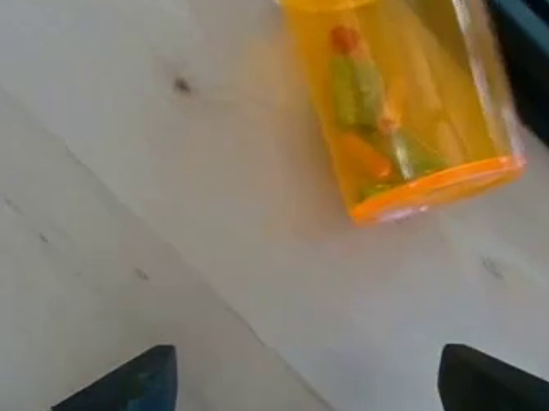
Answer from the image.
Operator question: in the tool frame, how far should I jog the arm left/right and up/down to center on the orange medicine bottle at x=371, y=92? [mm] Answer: You'd move 16mm right and 54mm up.
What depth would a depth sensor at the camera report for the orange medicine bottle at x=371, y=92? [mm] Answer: It's about 119mm away.
